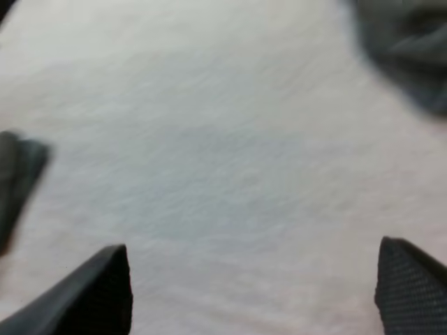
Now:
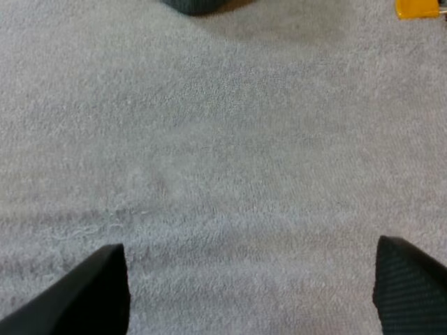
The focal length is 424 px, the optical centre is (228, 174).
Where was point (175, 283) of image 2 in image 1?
out of view
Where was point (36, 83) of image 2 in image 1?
[252, 170]
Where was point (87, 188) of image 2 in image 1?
[303, 307]
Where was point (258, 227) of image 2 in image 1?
out of view
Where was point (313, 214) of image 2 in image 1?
out of view
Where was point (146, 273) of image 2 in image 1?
out of view
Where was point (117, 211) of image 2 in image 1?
out of view
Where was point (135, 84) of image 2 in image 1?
[353, 196]
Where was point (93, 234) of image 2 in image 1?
out of view
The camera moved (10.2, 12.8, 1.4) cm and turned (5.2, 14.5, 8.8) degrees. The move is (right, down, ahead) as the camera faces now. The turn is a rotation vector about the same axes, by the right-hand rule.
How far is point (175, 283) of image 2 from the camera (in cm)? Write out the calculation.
In image 1: out of view, so can't triangulate
Depth by eye ≈ 28.0 cm
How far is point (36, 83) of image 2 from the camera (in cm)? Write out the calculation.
In image 1: (252, 170)
Lens distortion: small
With the camera's turn undone = (252, 170) rotated by (-5.2, -14.5, -8.8) degrees = (146, 214)
Shift in y = 214 − 83 = 131 px
Pixels from centre = 214 − 174 = 40 px
Depth = (focal length × move down − pixels from centre × move ahead) ÷ shift = (424 × 12.8 − 40 × 1.4) ÷ 131 = (5427.2 − 56) ÷ 131 = 5371.2 ÷ 131 = 41.0 cm
